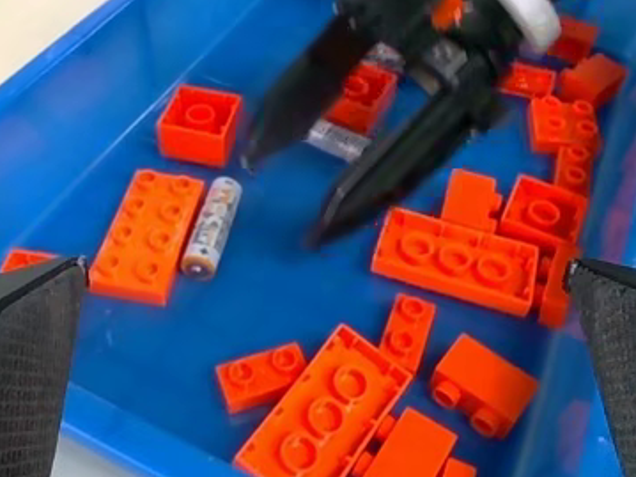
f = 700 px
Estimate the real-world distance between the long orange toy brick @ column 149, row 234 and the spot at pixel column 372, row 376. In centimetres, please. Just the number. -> 9.7
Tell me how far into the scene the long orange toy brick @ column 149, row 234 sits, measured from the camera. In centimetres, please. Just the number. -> 25.9
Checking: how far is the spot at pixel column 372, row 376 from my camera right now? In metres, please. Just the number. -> 0.233
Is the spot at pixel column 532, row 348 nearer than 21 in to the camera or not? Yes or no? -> Yes.
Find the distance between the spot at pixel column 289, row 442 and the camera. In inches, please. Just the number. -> 8.4
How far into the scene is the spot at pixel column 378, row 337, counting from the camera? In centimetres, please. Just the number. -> 25.4
